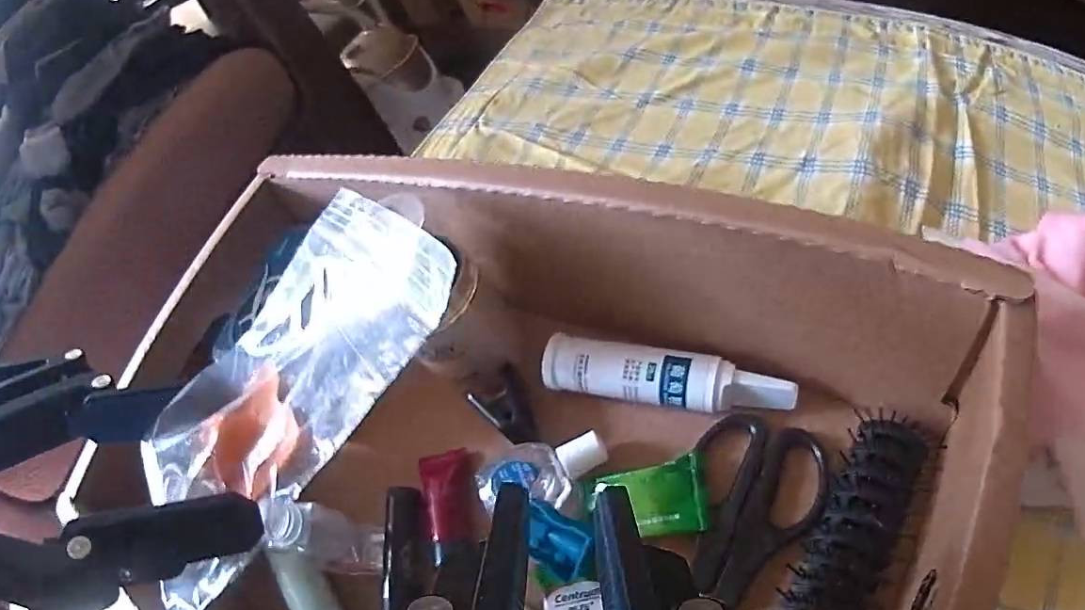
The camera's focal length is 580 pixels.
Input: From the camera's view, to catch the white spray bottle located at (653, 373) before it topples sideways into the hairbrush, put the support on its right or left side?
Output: Right
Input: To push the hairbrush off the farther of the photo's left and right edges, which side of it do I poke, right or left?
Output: Right
